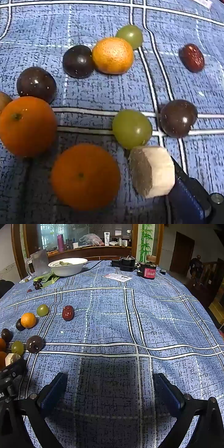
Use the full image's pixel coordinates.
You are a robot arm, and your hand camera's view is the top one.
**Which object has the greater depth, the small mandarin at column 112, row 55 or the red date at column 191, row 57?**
The red date

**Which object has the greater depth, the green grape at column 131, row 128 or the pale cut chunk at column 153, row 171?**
The green grape

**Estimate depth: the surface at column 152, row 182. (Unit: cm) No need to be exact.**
9 cm

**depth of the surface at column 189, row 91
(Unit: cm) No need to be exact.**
16 cm

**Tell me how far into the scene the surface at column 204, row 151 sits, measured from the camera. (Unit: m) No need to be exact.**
0.13 m

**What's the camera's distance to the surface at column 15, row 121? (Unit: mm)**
90 mm

